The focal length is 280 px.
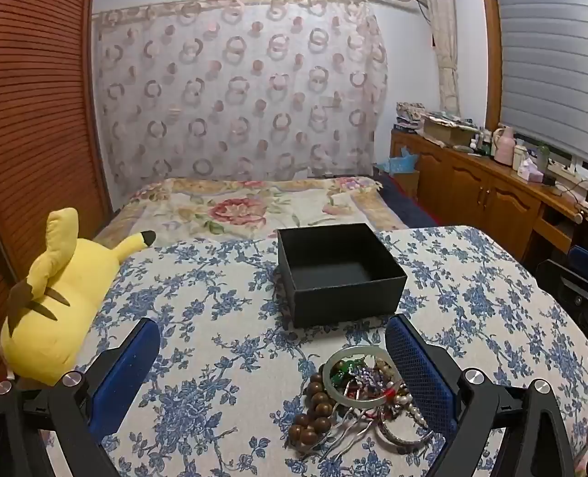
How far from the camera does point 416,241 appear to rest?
0.47 m

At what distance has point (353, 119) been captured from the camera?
83.79 inches

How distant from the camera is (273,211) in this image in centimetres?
124.8

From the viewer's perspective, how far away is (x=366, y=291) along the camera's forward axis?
0.29 metres

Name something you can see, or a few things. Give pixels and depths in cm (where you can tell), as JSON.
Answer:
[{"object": "yellow plush toy", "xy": [54, 308], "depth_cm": 39.7}, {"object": "pale green bangle", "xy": [358, 379]}, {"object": "wooden sideboard", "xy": [493, 189], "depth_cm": 128.2}, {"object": "floral cover", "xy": [256, 208], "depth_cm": 127.7}, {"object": "blue-flowered tablecloth", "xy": [201, 368], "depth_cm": 25.0}]

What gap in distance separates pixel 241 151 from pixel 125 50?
1.29 meters

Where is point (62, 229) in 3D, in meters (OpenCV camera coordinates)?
(-0.496, -0.020, 0.455)

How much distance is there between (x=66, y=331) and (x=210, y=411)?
1.312 ft

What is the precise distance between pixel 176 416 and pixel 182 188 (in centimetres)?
134.6

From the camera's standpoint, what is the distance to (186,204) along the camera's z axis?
128.0 centimetres

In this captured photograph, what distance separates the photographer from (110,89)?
161.5cm

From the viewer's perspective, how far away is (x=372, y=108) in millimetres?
2103

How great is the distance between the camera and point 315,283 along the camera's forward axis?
0.38 meters

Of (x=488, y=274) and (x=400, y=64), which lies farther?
(x=400, y=64)

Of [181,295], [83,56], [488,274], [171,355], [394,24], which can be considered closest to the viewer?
[171,355]

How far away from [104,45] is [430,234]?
2.44 metres

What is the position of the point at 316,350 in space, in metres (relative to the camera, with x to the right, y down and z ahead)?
(0.025, 0.116, 0.277)

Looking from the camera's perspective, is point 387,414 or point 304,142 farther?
point 304,142
